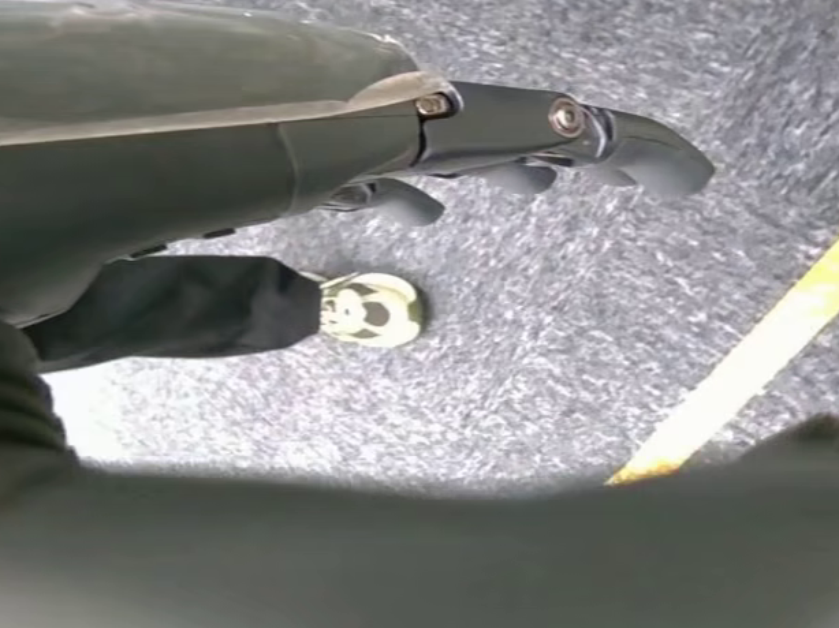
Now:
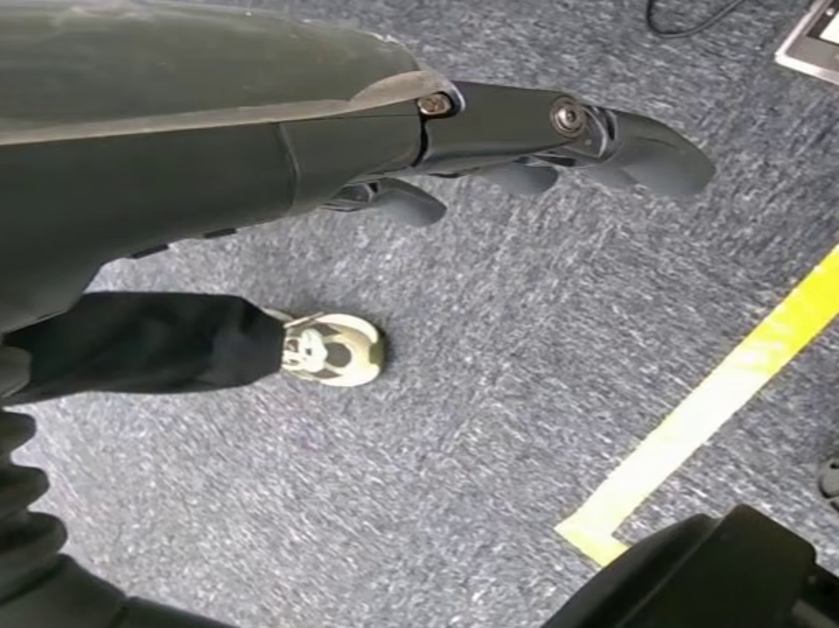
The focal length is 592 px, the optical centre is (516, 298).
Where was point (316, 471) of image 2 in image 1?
[361, 433]
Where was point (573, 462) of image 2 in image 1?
[620, 415]
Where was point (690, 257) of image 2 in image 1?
[738, 198]
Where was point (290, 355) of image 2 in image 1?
[328, 316]
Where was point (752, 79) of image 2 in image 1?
[801, 0]
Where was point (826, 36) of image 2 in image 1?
out of view
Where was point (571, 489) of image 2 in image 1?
[620, 443]
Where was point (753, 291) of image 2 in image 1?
[807, 231]
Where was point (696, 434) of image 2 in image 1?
[749, 383]
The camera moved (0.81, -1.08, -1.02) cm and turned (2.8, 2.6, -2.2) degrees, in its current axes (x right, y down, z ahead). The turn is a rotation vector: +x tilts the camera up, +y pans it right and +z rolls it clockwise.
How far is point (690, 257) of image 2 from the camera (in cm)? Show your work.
In image 1: (738, 198)
Lens distortion: small
Without the rotation = (738, 198) rotated by (-2.8, -2.6, 2.2) degrees = (710, 237)
Shift in x = 710 - 690 = 20 px
Pixels from centre = 710 - 516 = 194 px
Depth = (focal length * move right - pixels from centre * move ahead) / shift = (592 * 0.81 - 194 * (-1.02)) / 20 = (479.52 - (-197.88)) / 20 = 677.4 / 20 = 33.9 cm
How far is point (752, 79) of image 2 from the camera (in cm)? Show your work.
In image 1: (801, 0)
Lens distortion: small
Without the rotation = (801, 0) rotated by (-2.8, -2.6, 2.2) degrees = (773, 51)
Shift in y = 51 - 79 = -28 px
Pixels from centre = 51 - 298 = -247 px
Depth = (focal length * move down - pixels from centre * move ahead) / shift = (592 * (-1.08) - (-247) * (-1.02)) / (-28) = (-639.36 - 251.94) / (-28) = -891.3 / (-28) = 31.8 cm
